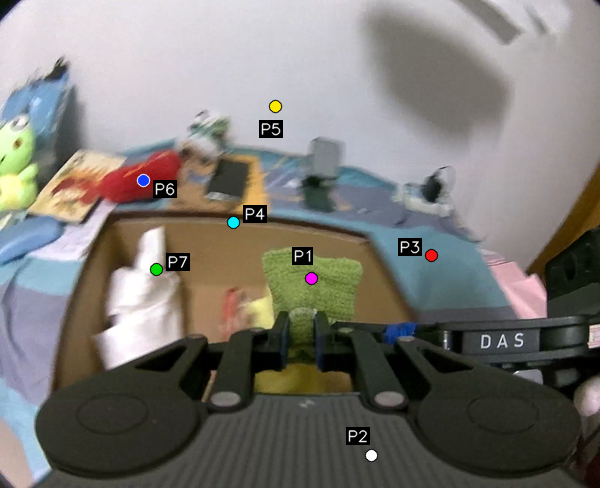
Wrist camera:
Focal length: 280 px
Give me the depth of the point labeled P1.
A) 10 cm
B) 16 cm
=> B
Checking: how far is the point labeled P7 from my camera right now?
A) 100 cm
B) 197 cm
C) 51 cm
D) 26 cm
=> D
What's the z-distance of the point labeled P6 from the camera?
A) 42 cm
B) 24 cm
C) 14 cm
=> A
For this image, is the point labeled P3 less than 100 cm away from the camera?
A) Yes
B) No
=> A
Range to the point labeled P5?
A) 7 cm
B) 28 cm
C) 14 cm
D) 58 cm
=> D
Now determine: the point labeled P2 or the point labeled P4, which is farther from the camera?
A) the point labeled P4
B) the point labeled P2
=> A
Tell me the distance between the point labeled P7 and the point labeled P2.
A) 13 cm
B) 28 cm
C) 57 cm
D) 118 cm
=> B
